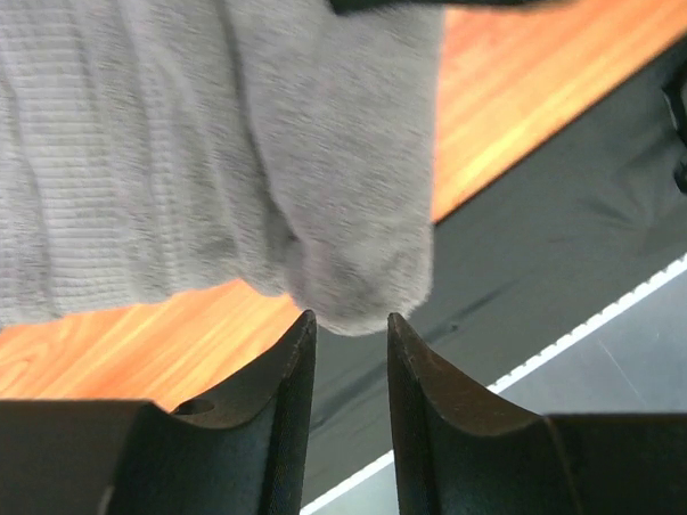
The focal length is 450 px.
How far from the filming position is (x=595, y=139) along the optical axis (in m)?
0.207

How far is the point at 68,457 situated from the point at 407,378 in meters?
0.070

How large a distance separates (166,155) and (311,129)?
0.062m

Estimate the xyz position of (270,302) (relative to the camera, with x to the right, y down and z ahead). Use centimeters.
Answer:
(-3.7, 2.3, 22.6)

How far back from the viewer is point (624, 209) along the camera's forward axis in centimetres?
22.6

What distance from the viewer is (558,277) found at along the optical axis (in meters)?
0.242

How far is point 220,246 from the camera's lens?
0.181 metres

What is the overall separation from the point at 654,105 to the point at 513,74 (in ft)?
0.245

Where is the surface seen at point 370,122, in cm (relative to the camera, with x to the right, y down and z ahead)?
(0.8, -4.0, 13.2)

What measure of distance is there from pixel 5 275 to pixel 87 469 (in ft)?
0.578

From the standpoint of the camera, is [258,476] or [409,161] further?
[409,161]

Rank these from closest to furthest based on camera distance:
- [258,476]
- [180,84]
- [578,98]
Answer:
[258,476] < [180,84] < [578,98]

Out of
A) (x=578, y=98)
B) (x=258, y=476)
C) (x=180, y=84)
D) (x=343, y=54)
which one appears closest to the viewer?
(x=258, y=476)

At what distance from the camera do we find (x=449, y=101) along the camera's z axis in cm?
18.9

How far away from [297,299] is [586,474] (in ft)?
0.455

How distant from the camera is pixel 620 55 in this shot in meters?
0.190

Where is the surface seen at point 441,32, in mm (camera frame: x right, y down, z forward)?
(27, -62, 122)

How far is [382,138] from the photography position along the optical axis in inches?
5.27

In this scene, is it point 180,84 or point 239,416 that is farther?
point 180,84

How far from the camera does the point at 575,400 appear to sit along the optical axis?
297 mm

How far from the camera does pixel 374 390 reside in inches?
10.36

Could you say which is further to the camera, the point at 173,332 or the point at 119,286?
the point at 173,332

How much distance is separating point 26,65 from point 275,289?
0.115 meters
